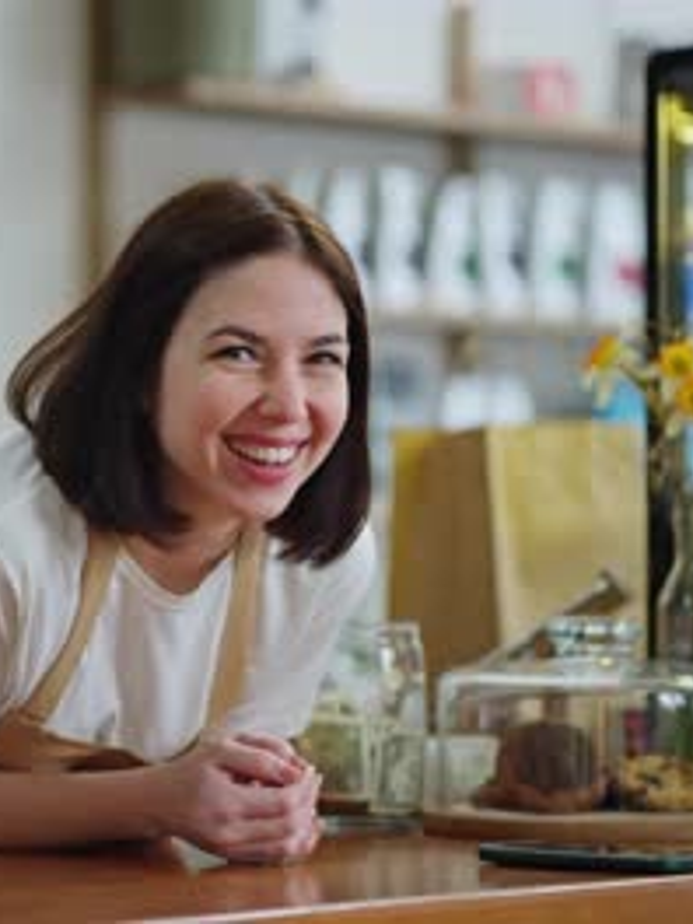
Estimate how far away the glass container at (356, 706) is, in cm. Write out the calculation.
Edges: (367, 625), (361, 815)
Physical span ≈ 16.9 cm
Apparent span = √((367 − 361)² + (815 − 625)²) = 190 px
Focal length ≈ 3040 px
Depth = focal length × physical span ÷ apparent span = 3040 × 16.9 ÷ 190 = 270.4 cm
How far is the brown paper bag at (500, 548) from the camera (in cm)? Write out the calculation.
Edges: (388, 548), (647, 548)
Physical span ≈ 27.5 cm
Apparent span = 647 − 388 = 259 px
Depth = focal length × physical span ÷ apparent span = 3040 × 27.5 ÷ 259 = 322.8 cm
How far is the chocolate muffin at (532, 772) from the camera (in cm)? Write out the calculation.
Edges: (475, 792), (606, 792)
Physical span ≈ 11.3 cm
Apparent span = 606 − 475 = 131 px
Depth = focal length × physical span ÷ apparent span = 3040 × 11.3 ÷ 131 = 262.2 cm
